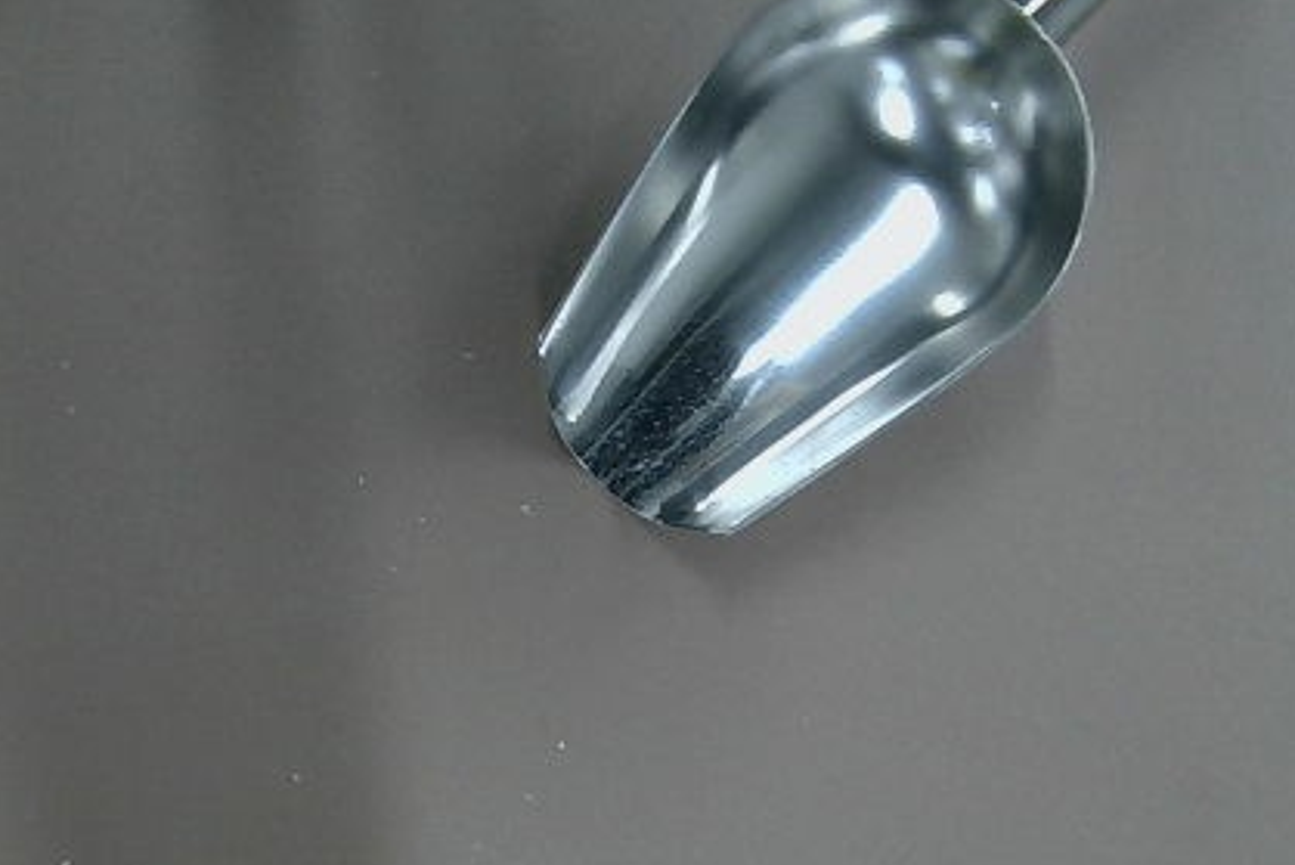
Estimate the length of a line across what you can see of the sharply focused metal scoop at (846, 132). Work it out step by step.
Physical span ≈ 9.6 cm
Endpoints: (732, 47), (1052, 287)
Span in the image = √((1052 - 732)² + (287 - 47)²) = 400 px
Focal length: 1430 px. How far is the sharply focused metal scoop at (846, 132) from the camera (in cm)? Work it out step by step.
Depth = focal length · physical span / span in the image = 1430 · 9.6 / 400 = 34.3 cm
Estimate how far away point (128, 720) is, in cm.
37.9
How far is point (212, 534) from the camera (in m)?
0.378
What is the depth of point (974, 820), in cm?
38.2
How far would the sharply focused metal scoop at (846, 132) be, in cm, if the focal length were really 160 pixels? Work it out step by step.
Depth = focal length · physical span / span in the image = 160 · 9.6 / 400 = 3.8 cm
